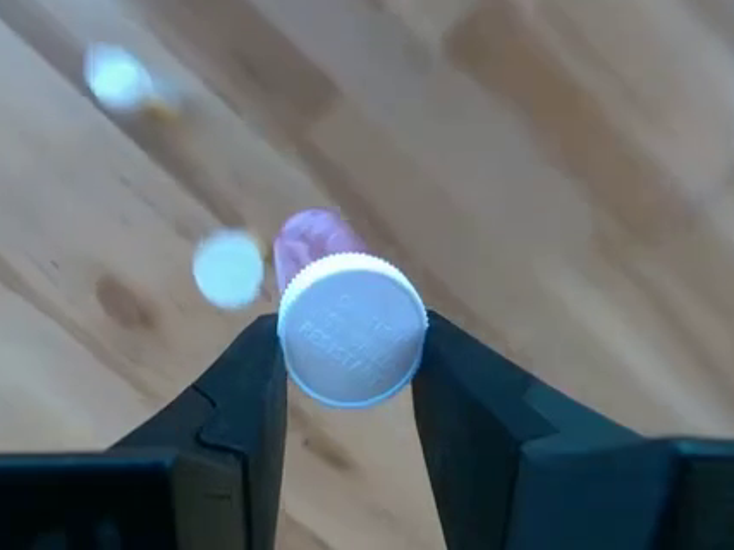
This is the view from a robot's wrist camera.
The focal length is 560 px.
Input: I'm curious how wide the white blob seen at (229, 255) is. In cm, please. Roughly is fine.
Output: 3
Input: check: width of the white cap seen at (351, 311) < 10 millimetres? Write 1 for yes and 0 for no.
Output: 0
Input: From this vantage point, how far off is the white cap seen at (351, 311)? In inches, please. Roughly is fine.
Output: 4
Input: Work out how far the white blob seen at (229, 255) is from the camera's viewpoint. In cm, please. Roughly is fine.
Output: 22
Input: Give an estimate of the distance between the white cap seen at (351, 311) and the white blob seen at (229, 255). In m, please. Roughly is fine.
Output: 0.13
